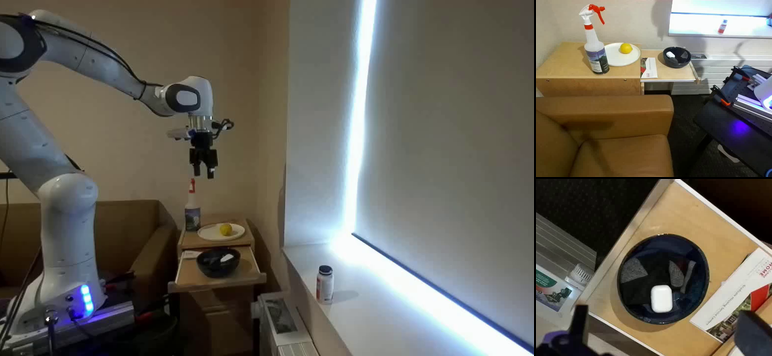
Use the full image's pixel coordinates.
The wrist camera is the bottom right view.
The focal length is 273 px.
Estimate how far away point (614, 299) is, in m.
0.636
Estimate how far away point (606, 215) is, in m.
1.251
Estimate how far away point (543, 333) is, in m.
0.674
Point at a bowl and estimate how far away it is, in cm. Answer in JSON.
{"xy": [667, 244], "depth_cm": 57.9}
